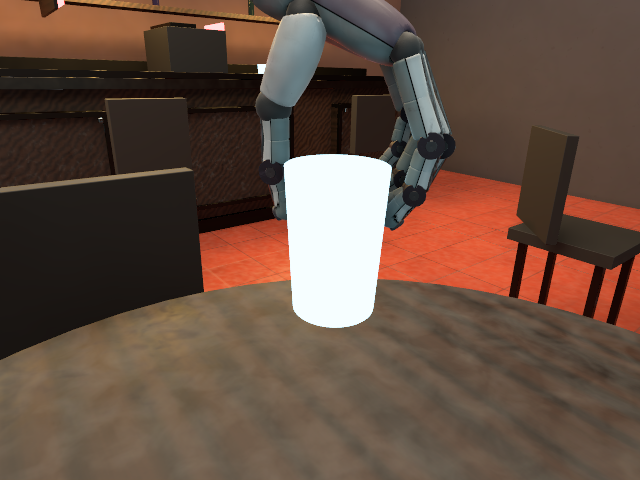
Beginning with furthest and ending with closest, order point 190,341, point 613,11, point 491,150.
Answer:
point 491,150, point 613,11, point 190,341

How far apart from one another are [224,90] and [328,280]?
3.04 m

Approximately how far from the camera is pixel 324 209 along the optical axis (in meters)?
0.25

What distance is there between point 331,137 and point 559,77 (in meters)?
2.42

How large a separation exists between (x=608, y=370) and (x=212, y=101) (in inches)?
115.80

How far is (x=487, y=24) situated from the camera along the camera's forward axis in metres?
4.74

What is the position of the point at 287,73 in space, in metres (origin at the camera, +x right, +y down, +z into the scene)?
(-0.018, -0.093, 0.246)

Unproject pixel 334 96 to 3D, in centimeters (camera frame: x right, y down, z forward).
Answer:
(12.0, -118.4, 361.9)

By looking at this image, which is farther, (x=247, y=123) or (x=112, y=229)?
(x=247, y=123)

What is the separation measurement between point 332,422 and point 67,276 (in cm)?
59.9

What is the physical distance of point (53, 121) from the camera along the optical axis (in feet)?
7.87

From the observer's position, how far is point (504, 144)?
4.86 metres

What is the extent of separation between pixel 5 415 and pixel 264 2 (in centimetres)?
42.7

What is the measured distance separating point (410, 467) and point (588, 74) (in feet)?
15.62

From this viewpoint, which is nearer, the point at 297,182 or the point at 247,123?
the point at 297,182

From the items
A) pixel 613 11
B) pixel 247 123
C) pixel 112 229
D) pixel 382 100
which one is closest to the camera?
pixel 112 229

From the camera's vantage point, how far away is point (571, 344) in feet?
1.74

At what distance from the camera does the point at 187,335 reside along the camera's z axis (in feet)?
1.76

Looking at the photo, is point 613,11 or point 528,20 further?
point 528,20

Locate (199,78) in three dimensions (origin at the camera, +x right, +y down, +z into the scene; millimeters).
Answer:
(-779, -1045, 2836)

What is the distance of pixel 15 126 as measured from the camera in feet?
7.55

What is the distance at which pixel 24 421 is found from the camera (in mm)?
401

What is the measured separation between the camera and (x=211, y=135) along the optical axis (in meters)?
2.97
